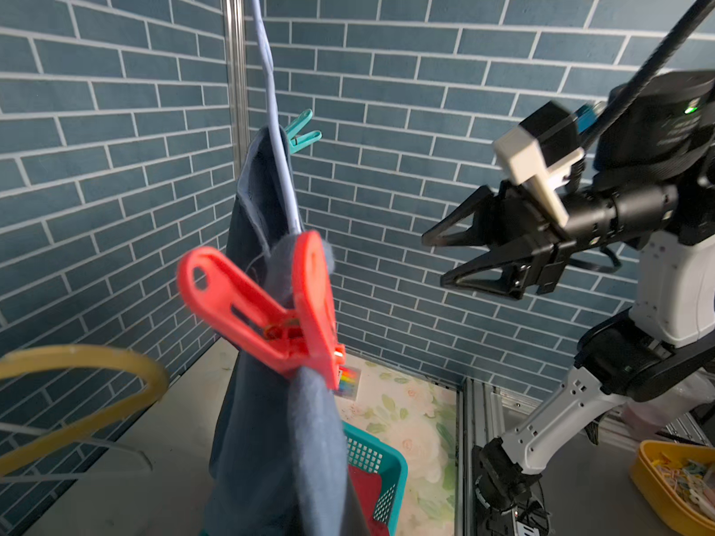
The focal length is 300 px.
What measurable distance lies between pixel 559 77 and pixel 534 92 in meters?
0.04

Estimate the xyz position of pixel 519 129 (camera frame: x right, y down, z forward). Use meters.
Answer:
(0.131, -0.105, 0.271)

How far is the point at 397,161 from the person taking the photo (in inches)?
28.31

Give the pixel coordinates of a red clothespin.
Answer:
[275, 315]

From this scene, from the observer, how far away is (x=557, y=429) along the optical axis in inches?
20.36

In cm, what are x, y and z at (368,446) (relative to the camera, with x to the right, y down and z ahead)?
(1.8, 33.2, 58.0)

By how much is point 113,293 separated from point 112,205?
15.6 cm

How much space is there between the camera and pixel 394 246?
2.627 ft

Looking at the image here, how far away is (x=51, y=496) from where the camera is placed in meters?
0.46

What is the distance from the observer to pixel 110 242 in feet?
1.63

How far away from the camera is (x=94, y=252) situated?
1.543 ft

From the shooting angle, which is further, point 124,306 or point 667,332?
point 124,306

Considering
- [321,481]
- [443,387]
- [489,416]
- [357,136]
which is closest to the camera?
[321,481]

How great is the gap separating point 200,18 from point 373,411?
35.63 inches

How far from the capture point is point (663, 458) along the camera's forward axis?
2.468ft

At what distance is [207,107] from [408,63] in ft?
1.46

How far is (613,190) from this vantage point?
1.005 ft

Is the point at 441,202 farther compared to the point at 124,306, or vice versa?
the point at 441,202
